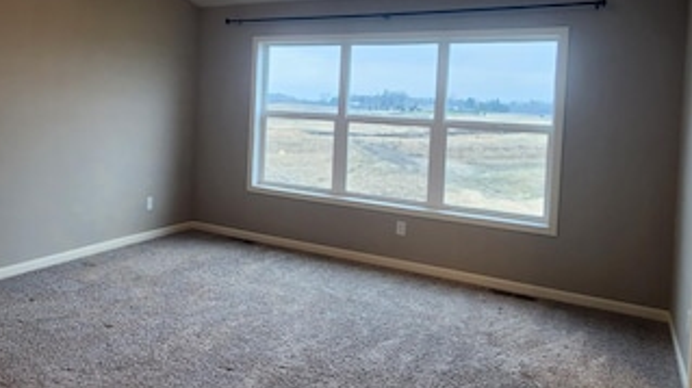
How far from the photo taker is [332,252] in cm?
545

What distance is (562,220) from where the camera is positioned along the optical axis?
468 centimetres

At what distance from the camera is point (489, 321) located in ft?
13.5

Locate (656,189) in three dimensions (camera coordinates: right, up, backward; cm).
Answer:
(197, 6, -441)

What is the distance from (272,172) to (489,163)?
196 cm

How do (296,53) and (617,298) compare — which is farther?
(296,53)

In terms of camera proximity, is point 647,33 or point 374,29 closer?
point 647,33

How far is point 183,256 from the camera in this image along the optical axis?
4.99 metres

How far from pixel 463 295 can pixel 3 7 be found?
12.4 feet

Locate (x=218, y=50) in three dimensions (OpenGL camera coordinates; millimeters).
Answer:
(-1244, 1388, -5691)

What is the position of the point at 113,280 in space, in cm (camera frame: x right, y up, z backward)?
(-166, -62, -424)

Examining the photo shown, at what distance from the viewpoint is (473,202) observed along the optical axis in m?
5.01

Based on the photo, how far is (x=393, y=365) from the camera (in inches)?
133

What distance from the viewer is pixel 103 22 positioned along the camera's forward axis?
458cm

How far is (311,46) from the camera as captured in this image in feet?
17.9

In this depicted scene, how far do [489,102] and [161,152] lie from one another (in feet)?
9.41

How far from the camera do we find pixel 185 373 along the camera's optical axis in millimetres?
3016

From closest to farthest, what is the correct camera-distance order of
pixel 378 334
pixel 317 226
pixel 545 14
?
pixel 378 334, pixel 545 14, pixel 317 226

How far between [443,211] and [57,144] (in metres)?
3.05

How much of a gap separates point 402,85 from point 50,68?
2802 millimetres

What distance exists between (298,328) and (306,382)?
2.22 feet

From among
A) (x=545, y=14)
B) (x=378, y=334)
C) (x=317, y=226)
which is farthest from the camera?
(x=317, y=226)
